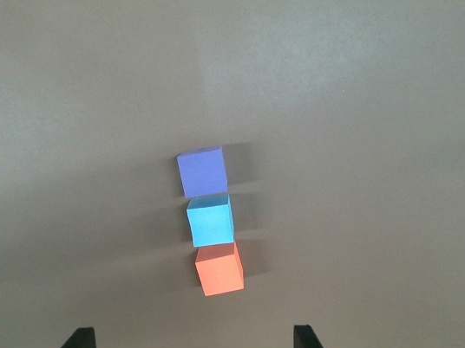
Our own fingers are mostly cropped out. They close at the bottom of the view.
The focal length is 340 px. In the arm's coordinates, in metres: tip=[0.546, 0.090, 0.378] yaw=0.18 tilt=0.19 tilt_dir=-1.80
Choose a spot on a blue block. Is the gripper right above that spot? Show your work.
Blue block: pixel (202, 164)
Spot straight below the gripper: (225, 185)
Gap right in the picture ≈ -0.031 m
Gap up in the picture ≈ 0.030 m
Picture right, in the arm's axes = (cos(yaw), sin(yaw)) = (cos(0.18), sin(0.18)) = (0.984, 0.179)
Picture up, in the arm's axes = (-sin(yaw), cos(yaw)) = (-0.179, 0.984)
Move = gap right × picture right + gap up × picture up = -0.031 × (0.984, 0.179) + 0.030 × (-0.179, 0.984) = (-0.036, 0.024) m
Target = tip + move = (0.546, 0.090) + (-0.036, 0.024) = (0.510, 0.114) m
Distance to move = √((-0.036)² + 0.024²) = 0.043 m
Lined up (within 0.02 m)? 0.043 ≥ 0.02, so no
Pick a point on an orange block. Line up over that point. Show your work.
Orange block: pixel (218, 261)
Spot straight below the gripper: (225, 185)
Gap right in the picture ≈ -0.010 m
Gap up in the picture ≈ -0.118 m
Picture right, in the arm's axes = (cos(yaw), sin(yaw)) = (cos(0.18), sin(0.18)) = (0.984, 0.179)
Picture up, in the arm's axes = (-sin(yaw), cos(yaw)) = (-0.179, 0.984)
Move = gap right × picture right + gap up × picture up = -0.010 × (0.984, 0.179) + (-0.118) × (-0.179, 0.984) = (0.011, -0.118) m
Target = tip + move = (0.546, 0.090) + (0.011, -0.118) = (0.557, -0.028) m
Distance to move = √(0.011² + (-0.118)²) = 0.119 m
Lined up to begin with (within 0.02 m)? 0.119 ≥ 0.02, so no
